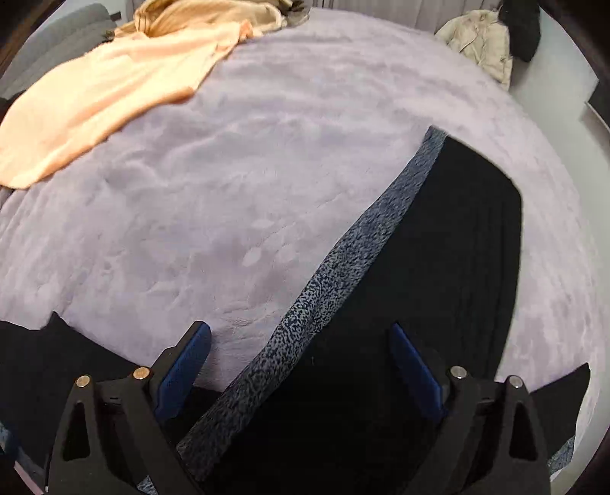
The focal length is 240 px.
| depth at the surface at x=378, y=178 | 177mm |
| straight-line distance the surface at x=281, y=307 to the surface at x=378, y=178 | 128mm |
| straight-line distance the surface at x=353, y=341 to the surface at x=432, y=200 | 122mm |
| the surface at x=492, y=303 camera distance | 125mm |
